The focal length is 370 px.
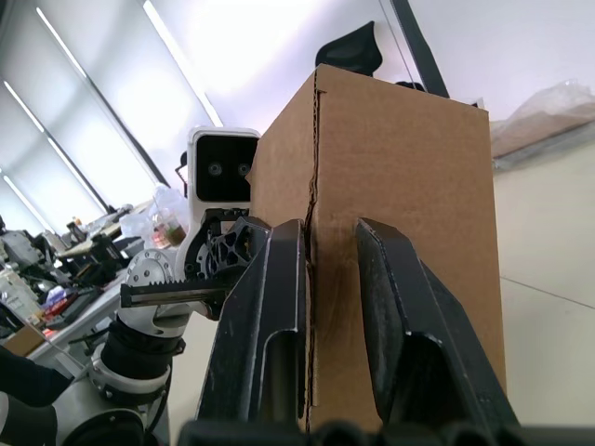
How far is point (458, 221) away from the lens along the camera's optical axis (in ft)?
0.392

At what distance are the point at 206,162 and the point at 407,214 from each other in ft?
0.453

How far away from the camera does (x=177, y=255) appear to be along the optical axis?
0.866 ft

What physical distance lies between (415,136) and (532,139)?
1.844 feet

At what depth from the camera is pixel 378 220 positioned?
0.105 m

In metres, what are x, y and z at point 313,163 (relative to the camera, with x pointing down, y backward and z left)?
(-0.015, -0.100, -0.005)

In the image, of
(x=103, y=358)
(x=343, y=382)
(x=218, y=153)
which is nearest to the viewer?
(x=343, y=382)

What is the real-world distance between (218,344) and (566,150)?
62.4 centimetres

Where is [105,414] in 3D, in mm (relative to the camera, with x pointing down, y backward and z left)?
(161, -298, 157)

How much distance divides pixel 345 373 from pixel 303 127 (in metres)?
0.070

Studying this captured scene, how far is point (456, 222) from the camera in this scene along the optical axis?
0.391 ft

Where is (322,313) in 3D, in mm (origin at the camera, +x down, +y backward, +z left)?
(24, -95, -7)

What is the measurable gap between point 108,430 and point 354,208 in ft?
1.021

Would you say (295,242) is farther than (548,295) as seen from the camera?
No

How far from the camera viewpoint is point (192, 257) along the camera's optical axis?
0.731 feet

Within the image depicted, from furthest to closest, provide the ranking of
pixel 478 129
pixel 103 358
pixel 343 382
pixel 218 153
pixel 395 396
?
1. pixel 103 358
2. pixel 218 153
3. pixel 478 129
4. pixel 343 382
5. pixel 395 396

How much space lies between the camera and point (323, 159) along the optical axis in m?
0.101

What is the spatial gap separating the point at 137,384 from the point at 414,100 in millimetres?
315

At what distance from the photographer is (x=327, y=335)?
95mm

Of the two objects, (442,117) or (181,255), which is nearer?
(442,117)

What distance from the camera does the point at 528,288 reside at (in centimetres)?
35.2

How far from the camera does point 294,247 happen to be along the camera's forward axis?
0.075m

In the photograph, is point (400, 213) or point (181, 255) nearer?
point (400, 213)
